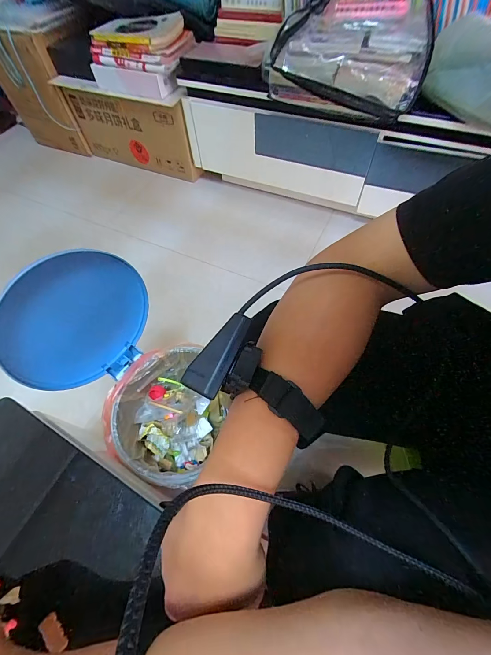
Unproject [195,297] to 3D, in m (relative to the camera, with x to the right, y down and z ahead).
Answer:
(-0.166, -0.096, 0.940)

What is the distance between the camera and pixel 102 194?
47.81 inches

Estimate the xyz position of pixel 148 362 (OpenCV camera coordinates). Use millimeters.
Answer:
(-175, 64, 512)

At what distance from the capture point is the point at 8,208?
3.956 feet

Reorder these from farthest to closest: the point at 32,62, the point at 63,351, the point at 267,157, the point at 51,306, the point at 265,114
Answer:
the point at 32,62 → the point at 267,157 → the point at 265,114 → the point at 63,351 → the point at 51,306

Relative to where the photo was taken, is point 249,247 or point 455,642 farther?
point 249,247

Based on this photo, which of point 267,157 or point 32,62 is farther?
point 32,62

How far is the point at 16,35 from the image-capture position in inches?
40.31

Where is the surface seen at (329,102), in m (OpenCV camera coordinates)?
(0.218, -0.589, 0.754)

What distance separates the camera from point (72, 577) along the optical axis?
1.152 feet

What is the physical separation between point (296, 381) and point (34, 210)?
146.3 centimetres

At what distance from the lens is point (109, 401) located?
48.9cm

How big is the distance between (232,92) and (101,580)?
1144mm

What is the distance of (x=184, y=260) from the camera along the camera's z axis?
1.01 metres

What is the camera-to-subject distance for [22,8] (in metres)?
1.04

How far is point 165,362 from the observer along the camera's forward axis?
0.54 m

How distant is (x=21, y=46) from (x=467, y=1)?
147.0 cm

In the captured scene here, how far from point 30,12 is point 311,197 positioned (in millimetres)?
1251

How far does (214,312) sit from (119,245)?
472 mm

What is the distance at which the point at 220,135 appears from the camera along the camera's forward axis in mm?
1001

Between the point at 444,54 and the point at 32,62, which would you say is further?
the point at 32,62

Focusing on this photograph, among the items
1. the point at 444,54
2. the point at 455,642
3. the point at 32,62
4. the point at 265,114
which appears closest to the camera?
the point at 455,642

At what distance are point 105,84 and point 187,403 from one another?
3.853 ft
